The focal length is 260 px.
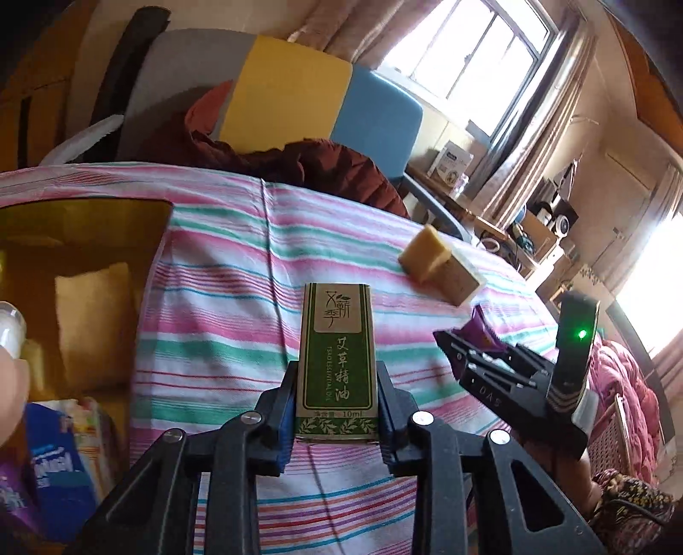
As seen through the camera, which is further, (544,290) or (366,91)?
(544,290)

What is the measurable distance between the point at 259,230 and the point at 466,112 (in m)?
1.664

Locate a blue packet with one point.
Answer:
(56,470)

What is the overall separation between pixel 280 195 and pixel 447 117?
139.7cm

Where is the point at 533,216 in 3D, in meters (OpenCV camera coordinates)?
(1.779, -0.729, 1.776)

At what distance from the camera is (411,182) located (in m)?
0.992

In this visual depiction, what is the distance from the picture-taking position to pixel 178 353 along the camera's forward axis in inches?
5.76

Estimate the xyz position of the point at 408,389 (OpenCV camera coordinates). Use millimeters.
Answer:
(61, 76, 203)

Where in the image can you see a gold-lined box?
(86, 239)

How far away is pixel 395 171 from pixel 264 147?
0.551 metres

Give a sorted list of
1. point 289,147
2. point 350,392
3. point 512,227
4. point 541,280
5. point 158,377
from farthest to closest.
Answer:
point 541,280 > point 512,227 > point 289,147 > point 158,377 > point 350,392

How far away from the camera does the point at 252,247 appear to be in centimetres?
25.0

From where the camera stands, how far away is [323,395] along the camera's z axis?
0.091 m

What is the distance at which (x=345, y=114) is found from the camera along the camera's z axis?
78.0 cm

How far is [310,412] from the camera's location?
89 millimetres

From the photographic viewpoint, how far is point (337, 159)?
0.558 m

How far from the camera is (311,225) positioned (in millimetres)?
332

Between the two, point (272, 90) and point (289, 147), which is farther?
point (272, 90)

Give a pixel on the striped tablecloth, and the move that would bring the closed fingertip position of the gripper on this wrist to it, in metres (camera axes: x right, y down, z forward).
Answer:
(222, 308), offset (-0.085, -0.027, 0.055)

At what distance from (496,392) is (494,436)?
0.378ft
